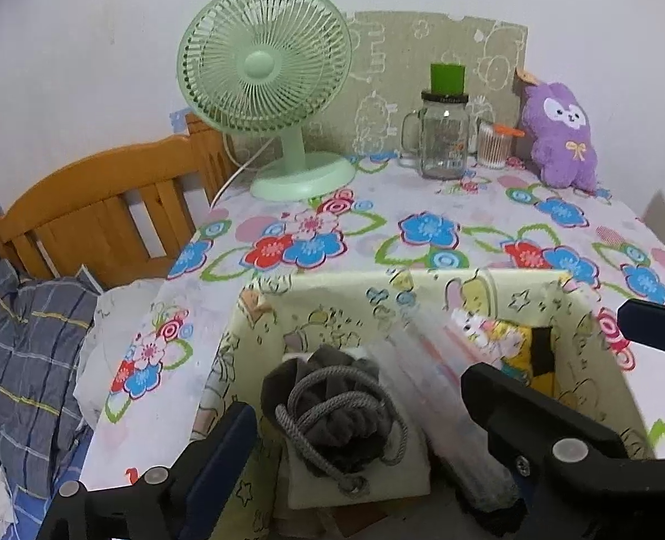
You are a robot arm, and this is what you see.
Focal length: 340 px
**Question:** am i right that the grey drawstring pouch near (x=335, y=414) is further from camera than the spot at (x=141, y=333)
**Answer:** no

**Question:** am i right that the spot at (x=457, y=457) is further from camera than the spot at (x=505, y=113)
**Answer:** no

**Question:** am i right that the spot at (x=424, y=469) is further from camera than the spot at (x=605, y=433)
**Answer:** yes

**Question:** am i right that the spot at (x=405, y=298) is further from camera than the spot at (x=365, y=55)
**Answer:** no

**Question:** Could you work out the distance between the spot at (x=505, y=113) and the grey drawstring pouch near (x=335, y=414) in cm? Leave out the unit.
**Answer:** 65.7

**Question:** distance from the spot at (x=365, y=55) to the spot at (x=457, y=457) in cm? Leave out the unit.
**Answer:** 61.5

